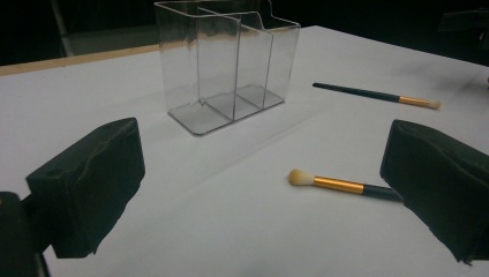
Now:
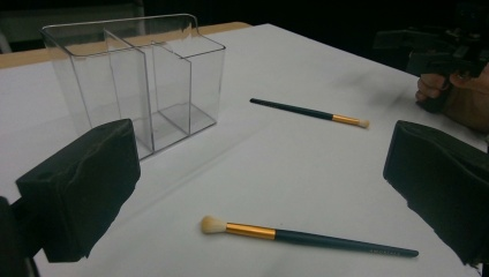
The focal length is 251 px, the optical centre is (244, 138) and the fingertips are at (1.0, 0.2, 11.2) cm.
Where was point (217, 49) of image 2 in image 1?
[293, 26]
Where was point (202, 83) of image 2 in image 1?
[278, 59]
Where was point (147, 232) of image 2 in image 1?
[239, 181]
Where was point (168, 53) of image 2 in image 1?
[253, 30]
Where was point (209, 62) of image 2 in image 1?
[287, 38]
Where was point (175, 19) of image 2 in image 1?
[255, 2]
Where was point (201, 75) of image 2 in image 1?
[278, 50]
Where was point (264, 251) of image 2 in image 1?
[352, 204]
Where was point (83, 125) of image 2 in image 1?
[176, 98]
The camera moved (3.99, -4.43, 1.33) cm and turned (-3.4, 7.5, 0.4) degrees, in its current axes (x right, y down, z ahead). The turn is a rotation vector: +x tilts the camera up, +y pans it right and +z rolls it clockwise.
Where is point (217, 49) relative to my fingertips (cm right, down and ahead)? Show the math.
Match in image 1: (293, 26)
Lens distortion: small
Without the rotation = (293, 26) rotated by (3.4, -7.5, -0.4) degrees = (260, 9)
Disparity in x = 260 - 217 = 43 px
Pixels from centre = 260 - 244 = 16 px
Depth = (focal length · move right - pixels from centre · move ahead) / disparity = (251 · 3.99 - 16 · 1.33) / 43 = (1001.49 - 21.28) / 43 = 980.21 / 43 = 22.8 cm
Right of the camera = (x - centre x) · depth / focal length = (217 - 244) · 22.8 / 251 = -2.5 cm
Down from the camera = (y - centre y) · depth / focal length = (49 - 138) · 22.8 / 251 = -8.1 cm
Offset = (right, down, depth) - fingertips = (-2.5, -8.1, 22.8) - (1.0, 0.2, 11.2) = (-3.5, -8.3, 11.6) cm
Between the fingers? no
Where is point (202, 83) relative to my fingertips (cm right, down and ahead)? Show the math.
Match in image 1: (278, 59)
Lens distortion: small
Without the rotation = (278, 59) rotated by (3.4, -7.5, -0.4) degrees = (245, 43)
Disparity in x = 245 - 202 = 43 px
Pixels from centre = 245 - 244 = 1 px
Depth = (focal length · move right - pixels from centre · move ahead) / disparity = (251 · 3.99 - 1 · 1.33) / 43 = (1001.49 - 1.33) / 43 = 1000.16 / 43 = 23.3 cm
Right of the camera = (x - centre x) · depth / focal length = (202 - 244) · 23.3 / 251 = -3.9 cm
Down from the camera = (y - centre y) · depth / focal length = (83 - 138) · 23.3 / 251 = -5.1 cm
Offset = (right, down, depth) - fingertips = (-3.9, -5.1, 23.3) - (1.0, 0.2, 11.2) = (-4.9, -5.3, 12.1) cm
Between the fingers? no
